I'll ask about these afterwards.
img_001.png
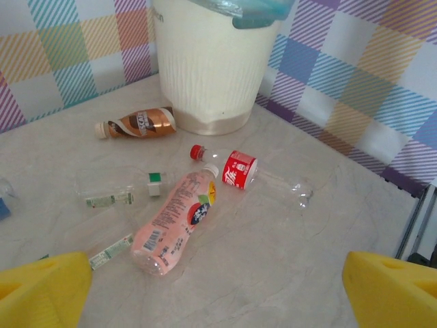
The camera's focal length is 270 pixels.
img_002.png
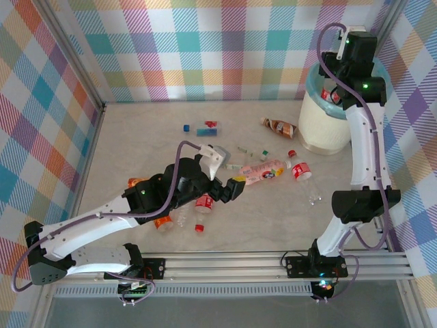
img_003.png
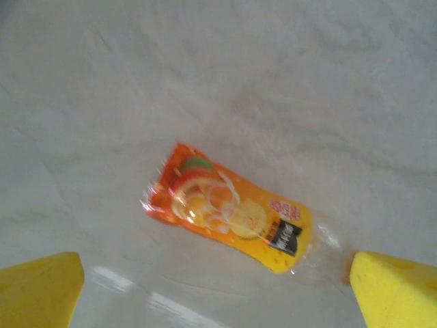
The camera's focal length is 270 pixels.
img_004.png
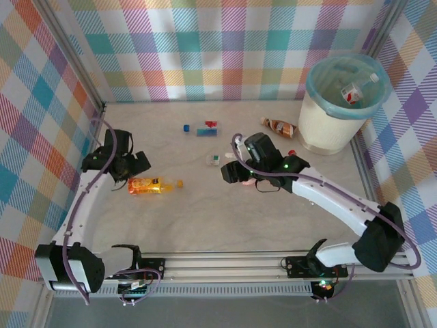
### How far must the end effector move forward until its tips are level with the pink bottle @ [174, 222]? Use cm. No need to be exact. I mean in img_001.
24 cm

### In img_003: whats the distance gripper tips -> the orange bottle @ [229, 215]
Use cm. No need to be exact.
11 cm

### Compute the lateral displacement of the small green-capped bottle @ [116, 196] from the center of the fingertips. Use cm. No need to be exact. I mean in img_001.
16 cm left

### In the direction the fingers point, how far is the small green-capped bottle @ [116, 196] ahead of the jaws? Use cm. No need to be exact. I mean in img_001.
29 cm

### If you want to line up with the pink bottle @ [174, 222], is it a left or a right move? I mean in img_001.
Left

